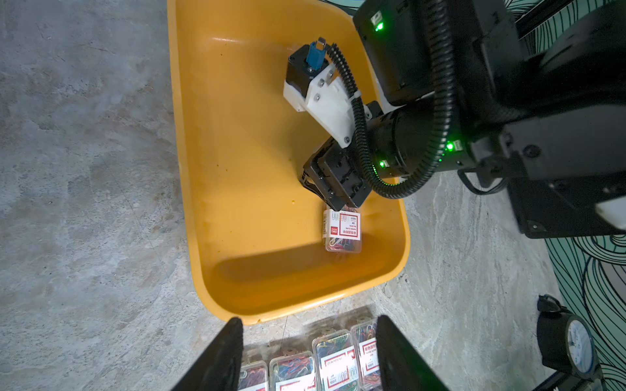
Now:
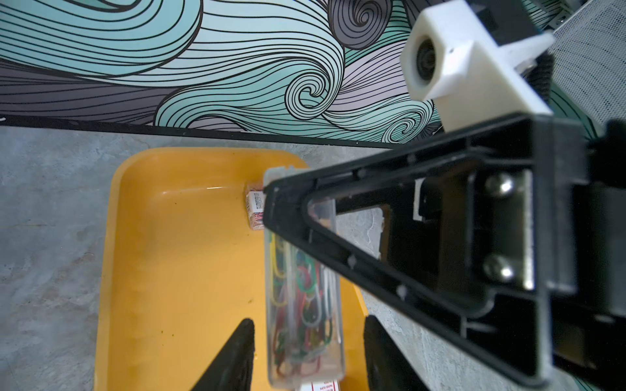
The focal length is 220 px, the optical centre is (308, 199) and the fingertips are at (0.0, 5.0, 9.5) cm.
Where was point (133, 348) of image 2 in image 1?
[198, 170]
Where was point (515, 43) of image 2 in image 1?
out of view
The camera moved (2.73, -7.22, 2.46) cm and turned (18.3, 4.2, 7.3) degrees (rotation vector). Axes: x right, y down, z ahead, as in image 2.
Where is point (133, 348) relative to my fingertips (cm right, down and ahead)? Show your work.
In image 1: (198, 170)
Lens distortion: small, but non-square pixels can throw off triangulation
Depth by eye ≈ 21.9 cm
Right of the camera ≈ -17.5 cm
Down from the camera ≈ 13.9 cm
From the fingertips = (right, down, depth) − fingertips = (-17.5, 13.9, 21.9) − (0.0, 5.0, 9.5) = (-17.5, 8.9, 12.4) cm
Between the fingers? no
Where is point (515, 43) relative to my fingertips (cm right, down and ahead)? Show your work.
In image 1: out of view, so can't triangulate
Depth by eye ≈ 9.0 cm
Right of the camera ≈ 8.5 cm
Down from the camera ≈ -6.0 cm
From the fingertips = (right, down, depth) − fingertips = (8.5, -6.0, 9.0) − (0.0, 5.0, 9.5) = (8.5, -11.0, -0.5) cm
Between the fingers? no
